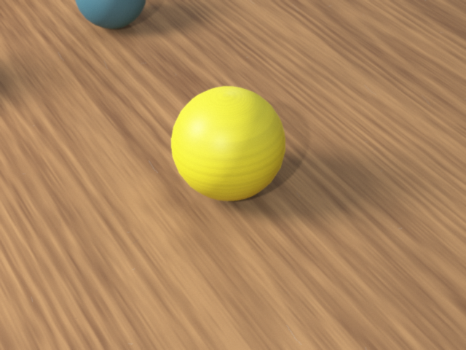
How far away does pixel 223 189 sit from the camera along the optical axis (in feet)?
1.666

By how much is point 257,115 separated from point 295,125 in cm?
10.1

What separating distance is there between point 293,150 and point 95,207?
131 mm

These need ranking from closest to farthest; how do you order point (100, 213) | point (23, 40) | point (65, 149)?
point (100, 213) < point (65, 149) < point (23, 40)

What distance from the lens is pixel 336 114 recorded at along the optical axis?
1.994 feet

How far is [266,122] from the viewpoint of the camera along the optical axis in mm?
505

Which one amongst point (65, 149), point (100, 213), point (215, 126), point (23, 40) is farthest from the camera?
point (23, 40)

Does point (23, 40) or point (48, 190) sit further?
point (23, 40)

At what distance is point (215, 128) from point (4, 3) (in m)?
0.349

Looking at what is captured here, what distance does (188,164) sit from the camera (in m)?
0.506

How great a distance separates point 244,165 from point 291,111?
0.409 ft

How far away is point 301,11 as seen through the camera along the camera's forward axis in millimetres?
730

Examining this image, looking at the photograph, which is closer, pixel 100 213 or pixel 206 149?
pixel 206 149

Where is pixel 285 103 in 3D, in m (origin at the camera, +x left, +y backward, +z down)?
(-0.036, -0.621, -0.049)

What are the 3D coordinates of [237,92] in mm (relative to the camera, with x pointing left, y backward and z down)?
(-3, -512, -47)

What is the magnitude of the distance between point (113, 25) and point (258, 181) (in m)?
0.251

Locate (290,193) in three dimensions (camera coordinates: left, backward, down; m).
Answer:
(-0.035, -0.542, 0.011)

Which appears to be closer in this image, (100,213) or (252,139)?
(252,139)

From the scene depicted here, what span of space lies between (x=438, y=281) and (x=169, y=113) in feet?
0.755

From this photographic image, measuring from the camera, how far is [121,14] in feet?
2.271

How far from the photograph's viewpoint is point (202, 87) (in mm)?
644

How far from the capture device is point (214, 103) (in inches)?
19.84

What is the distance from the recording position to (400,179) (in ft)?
1.798
